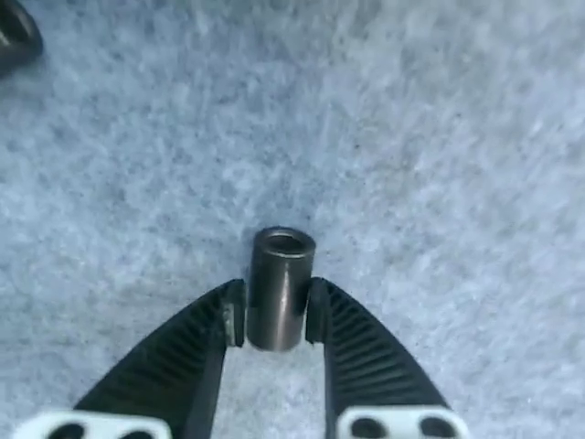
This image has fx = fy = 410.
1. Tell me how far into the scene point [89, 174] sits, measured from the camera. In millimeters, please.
Approx. 122 millimeters
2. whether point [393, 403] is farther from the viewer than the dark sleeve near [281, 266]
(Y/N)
N
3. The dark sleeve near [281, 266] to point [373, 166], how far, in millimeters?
Approx. 38 millimeters
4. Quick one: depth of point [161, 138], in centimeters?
Approx. 11.7 centimeters
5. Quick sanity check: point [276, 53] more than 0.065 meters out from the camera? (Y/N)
Y
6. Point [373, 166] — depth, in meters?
Approx. 0.117 meters
